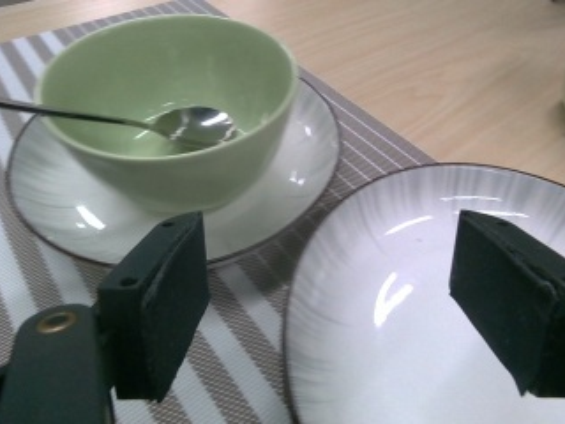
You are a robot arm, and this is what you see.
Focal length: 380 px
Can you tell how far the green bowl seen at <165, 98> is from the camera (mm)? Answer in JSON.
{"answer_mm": 243}

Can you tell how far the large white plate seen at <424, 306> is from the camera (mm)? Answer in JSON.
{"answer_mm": 179}

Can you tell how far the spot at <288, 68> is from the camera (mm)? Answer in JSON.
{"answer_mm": 197}

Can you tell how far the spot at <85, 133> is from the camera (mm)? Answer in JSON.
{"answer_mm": 196}

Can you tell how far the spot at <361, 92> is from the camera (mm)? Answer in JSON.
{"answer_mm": 309}

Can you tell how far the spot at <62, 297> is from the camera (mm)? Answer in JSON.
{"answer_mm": 193}

